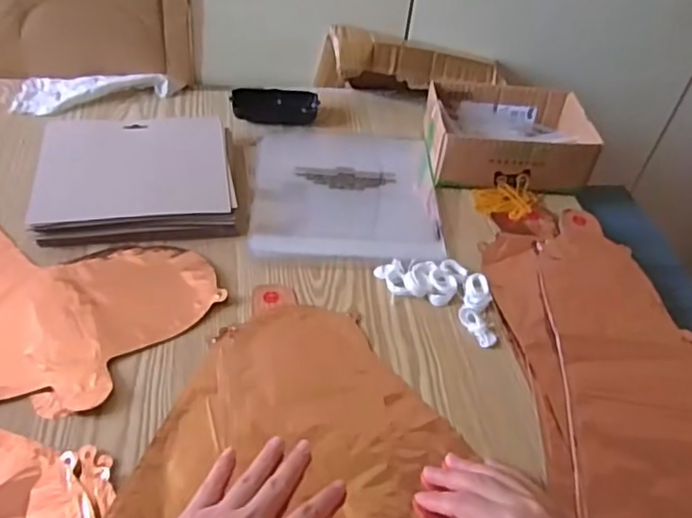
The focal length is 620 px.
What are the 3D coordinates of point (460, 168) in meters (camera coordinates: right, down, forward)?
(0.131, -0.104, 0.708)

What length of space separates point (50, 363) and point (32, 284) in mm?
99

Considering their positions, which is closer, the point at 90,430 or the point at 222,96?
the point at 90,430

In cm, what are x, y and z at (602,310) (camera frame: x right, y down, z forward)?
(24.7, 5.0, 60.3)

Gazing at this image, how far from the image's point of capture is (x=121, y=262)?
0.594 m

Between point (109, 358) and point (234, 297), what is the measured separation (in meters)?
0.122

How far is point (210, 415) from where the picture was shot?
491mm

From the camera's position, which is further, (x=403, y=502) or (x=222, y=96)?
(x=222, y=96)

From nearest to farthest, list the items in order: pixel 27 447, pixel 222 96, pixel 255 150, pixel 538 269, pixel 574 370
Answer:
pixel 27 447 → pixel 574 370 → pixel 538 269 → pixel 255 150 → pixel 222 96

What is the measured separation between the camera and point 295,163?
0.733 meters

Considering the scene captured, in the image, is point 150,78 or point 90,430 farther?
point 150,78

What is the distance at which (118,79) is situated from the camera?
31.21 inches

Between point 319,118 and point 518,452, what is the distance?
49.7 cm

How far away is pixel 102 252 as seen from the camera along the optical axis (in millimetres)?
608

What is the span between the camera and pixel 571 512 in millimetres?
464

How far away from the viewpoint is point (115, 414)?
19.09 inches

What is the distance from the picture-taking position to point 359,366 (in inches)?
21.18

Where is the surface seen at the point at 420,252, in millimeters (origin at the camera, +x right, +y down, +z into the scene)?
(78, -7, 641)

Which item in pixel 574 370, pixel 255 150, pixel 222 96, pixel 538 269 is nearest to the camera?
pixel 574 370

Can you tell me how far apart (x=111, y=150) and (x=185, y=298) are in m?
0.226

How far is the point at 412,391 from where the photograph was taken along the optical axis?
1.733 feet

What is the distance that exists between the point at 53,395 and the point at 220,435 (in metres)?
0.139

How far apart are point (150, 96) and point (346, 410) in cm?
52.3
